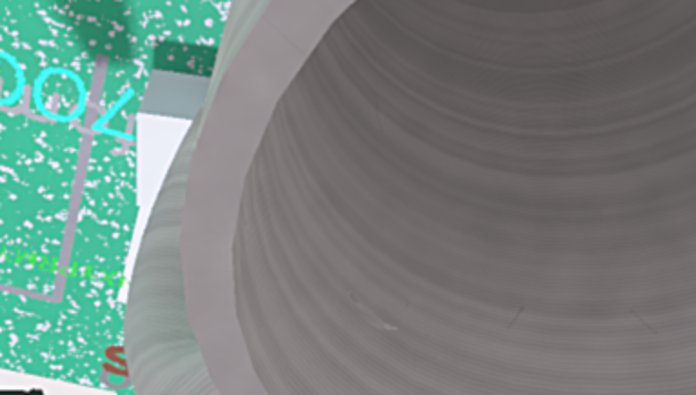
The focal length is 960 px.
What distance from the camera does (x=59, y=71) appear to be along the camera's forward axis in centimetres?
18.0

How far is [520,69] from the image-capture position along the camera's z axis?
135 mm

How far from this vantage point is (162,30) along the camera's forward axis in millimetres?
174

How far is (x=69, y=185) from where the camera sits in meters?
0.20

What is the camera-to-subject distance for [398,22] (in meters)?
0.13

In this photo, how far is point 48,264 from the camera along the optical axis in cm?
21.2
